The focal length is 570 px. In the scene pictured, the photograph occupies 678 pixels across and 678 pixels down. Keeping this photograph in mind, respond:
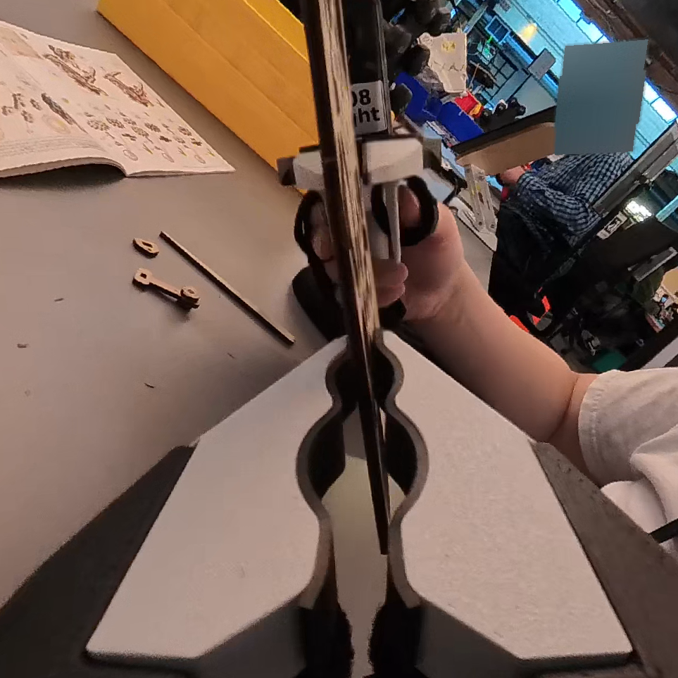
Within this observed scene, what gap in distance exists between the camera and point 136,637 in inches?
2.56

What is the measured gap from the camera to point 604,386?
0.487m

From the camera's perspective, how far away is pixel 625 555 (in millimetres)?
71

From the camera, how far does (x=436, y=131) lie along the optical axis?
227.8cm

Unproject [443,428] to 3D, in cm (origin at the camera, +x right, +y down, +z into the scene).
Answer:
(1.9, 1.7, 9.7)

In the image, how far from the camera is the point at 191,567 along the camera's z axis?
0.074m

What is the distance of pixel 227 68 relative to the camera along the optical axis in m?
0.578

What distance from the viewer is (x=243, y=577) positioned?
0.234 feet

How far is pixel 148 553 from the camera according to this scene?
7.6 centimetres

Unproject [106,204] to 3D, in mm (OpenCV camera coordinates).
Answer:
(-135, -75, 352)

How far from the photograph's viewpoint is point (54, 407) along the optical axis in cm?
22.2

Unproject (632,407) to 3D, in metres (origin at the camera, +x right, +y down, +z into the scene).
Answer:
(0.244, 0.061, 0.449)
